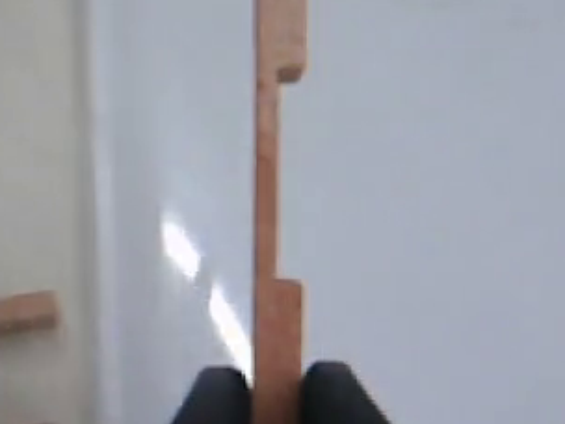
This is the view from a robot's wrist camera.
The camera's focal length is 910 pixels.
[request] camera to the spot at pixel (534, 116) distance pls
[mm] Reply in plain English.
[reply] It's roughly 279mm from the lens.
[request] Can you tell how far the spot at pixel (227, 225) is from the camera in mm? Reply in plain English.
[reply] It's roughly 252mm from the lens.
[request] Camera distance of the spot at pixel (526, 51) in mm? Reply in plain English.
[reply] 284mm from the camera.
[request] If I drew a straight line from the spot at pixel (459, 361) to the spot at pixel (534, 116), how long would it be in mm? Reply in plain English.
[reply] Looks like 78mm.
[request] What's the depth to the spot at pixel (545, 328) in mm? Reply in plain English.
[reply] Around 264mm.
[request] So how far away from us is the spot at pixel (459, 361) in this picture in mm? Reply in plain English.
[reply] It's about 257mm away.
